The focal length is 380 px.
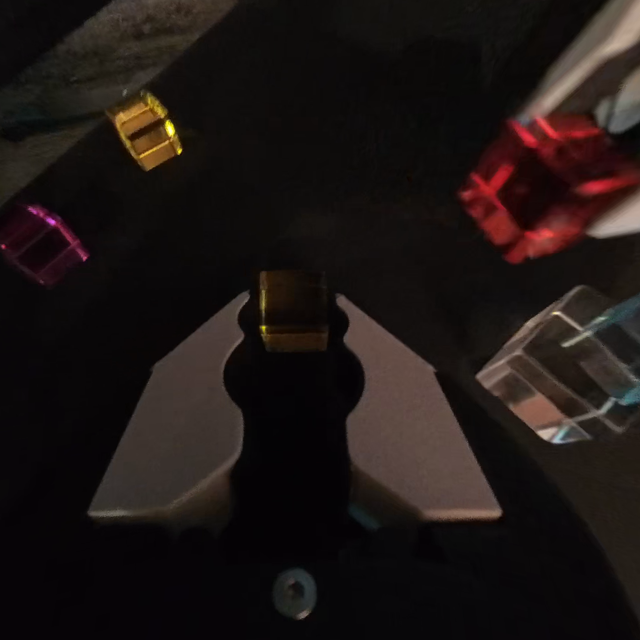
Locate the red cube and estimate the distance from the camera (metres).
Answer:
[539,188], 0.091 metres

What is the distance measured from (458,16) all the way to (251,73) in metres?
0.128

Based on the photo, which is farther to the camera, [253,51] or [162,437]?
[253,51]

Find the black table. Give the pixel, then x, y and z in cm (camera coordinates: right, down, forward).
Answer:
(287, 130), at (-2.0, -10.4, 21.4)

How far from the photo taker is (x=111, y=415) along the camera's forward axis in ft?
0.257

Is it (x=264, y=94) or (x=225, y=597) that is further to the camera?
(x=264, y=94)

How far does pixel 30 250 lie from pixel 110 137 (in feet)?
0.297

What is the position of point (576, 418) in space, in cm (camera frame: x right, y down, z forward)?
(8.5, 3.4, 13.1)

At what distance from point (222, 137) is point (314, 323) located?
13.9cm

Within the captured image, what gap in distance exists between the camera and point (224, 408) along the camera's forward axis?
8.2cm

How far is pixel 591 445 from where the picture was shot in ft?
0.526

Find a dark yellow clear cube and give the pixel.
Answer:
(293, 310)

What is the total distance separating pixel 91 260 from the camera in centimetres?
17.6

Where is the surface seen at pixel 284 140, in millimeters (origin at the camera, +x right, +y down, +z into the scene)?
(-22, -98, 212)

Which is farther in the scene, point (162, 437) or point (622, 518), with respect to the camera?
point (622, 518)

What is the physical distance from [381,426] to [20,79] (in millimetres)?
1104

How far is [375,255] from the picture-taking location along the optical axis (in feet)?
0.615

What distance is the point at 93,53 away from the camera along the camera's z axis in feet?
2.719

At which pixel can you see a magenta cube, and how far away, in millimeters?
(39, 244), 158 millimeters

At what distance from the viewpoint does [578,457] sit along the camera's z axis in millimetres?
158

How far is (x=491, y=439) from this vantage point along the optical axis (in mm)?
79
